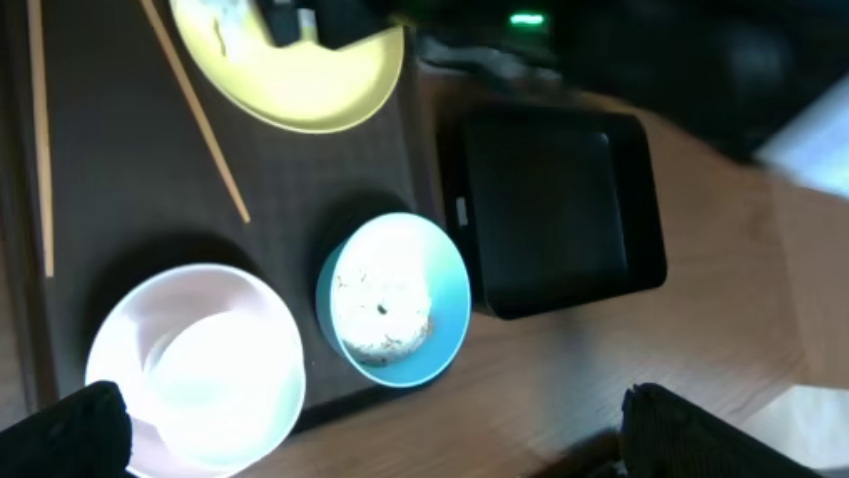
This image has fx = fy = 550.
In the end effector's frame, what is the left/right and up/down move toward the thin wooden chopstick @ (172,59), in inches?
left: 5.2, up: 0.4
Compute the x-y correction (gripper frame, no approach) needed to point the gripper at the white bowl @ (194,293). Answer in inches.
left: 4.1, down: 4.1
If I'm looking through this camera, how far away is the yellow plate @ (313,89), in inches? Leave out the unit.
16.2
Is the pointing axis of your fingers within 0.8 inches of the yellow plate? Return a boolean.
false
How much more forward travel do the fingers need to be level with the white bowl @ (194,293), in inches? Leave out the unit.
7.7
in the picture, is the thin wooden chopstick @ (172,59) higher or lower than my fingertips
higher
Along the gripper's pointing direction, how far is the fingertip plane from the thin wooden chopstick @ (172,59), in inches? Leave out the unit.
11.7
